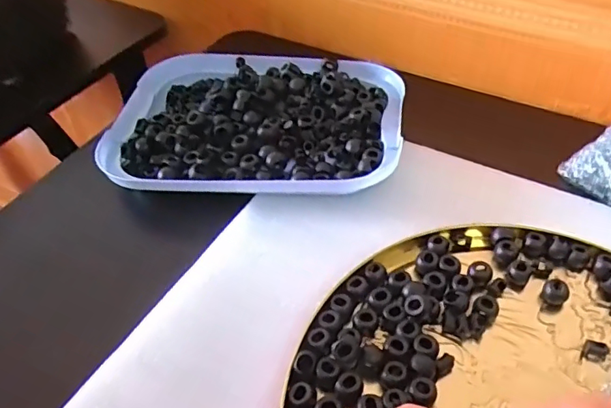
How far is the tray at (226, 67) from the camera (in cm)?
47.8
